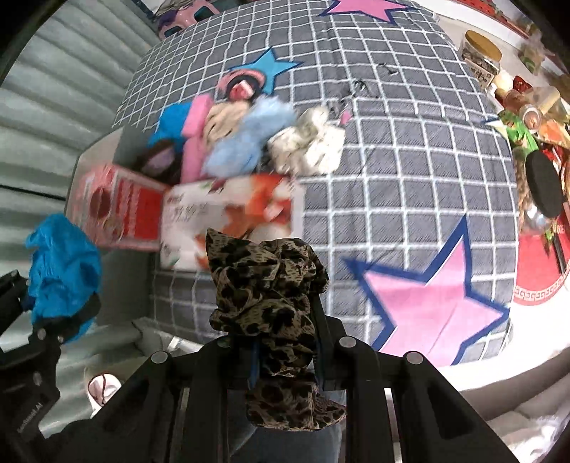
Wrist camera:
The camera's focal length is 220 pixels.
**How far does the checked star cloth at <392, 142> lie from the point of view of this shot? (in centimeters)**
The distance between the lens and the checked star cloth at <392, 142> is 22.3 cm.

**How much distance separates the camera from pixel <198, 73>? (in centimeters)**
In this image, the depth of pixel <198, 73> is roughly 31.0 cm.

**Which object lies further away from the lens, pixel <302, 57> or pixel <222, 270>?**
Of pixel <302, 57> and pixel <222, 270>, the more remote from the camera is pixel <302, 57>.

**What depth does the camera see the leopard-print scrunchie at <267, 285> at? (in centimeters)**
From the viewpoint of this photo, the leopard-print scrunchie at <267, 285> is 8.7 cm away.

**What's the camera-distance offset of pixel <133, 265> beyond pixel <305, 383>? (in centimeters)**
From the camera, pixel <133, 265> is more distant than pixel <305, 383> by 17.6 cm.

